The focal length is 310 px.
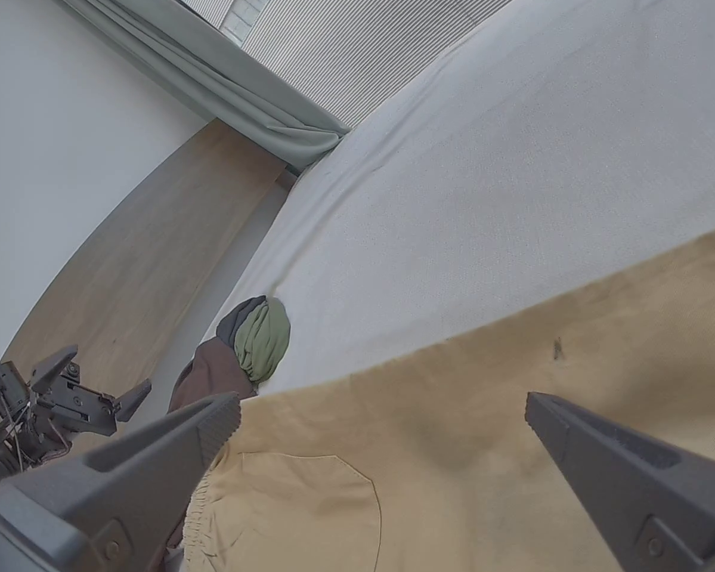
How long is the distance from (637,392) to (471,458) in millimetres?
87

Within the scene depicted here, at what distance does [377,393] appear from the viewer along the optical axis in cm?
17.3

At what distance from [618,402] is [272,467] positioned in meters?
0.23

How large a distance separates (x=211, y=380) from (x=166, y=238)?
68.2 cm

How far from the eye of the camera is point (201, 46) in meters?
0.90

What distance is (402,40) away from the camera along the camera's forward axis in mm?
906

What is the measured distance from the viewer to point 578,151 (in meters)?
0.18

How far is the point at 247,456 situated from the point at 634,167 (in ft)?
1.18

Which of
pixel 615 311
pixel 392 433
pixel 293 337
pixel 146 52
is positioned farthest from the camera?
pixel 146 52

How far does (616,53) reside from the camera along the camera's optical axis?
0.605 feet

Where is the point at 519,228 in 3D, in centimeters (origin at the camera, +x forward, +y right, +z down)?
(20.2, 11.6, -4.0)

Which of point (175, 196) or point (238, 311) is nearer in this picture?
point (238, 311)

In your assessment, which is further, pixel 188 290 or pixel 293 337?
pixel 188 290

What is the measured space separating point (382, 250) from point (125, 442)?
1.028ft

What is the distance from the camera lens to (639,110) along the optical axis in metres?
0.15

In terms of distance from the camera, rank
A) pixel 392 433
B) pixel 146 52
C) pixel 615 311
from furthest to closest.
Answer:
pixel 146 52, pixel 392 433, pixel 615 311

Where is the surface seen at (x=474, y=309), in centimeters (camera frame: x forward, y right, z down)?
(19.9, 7.8, 1.7)

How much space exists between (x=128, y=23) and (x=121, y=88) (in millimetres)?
273

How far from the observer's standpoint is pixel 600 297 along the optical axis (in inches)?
4.15

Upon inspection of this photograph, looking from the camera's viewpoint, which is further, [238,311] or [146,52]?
[146,52]

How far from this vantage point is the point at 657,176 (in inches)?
4.87

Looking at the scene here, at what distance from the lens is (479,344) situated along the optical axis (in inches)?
5.40

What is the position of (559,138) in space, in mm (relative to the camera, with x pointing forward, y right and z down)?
(207, 169, -119)
